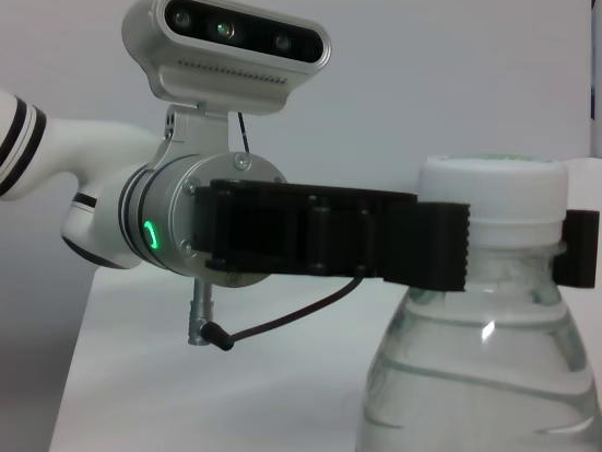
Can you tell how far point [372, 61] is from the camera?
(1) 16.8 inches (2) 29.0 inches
2
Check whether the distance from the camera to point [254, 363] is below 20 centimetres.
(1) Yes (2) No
2
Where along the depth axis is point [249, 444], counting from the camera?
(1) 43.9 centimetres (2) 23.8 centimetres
1
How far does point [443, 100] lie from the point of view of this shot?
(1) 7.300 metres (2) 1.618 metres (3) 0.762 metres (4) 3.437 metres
3
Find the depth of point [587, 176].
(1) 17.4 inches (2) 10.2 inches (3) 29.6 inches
3
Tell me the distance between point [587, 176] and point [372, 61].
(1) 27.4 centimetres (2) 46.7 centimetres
1
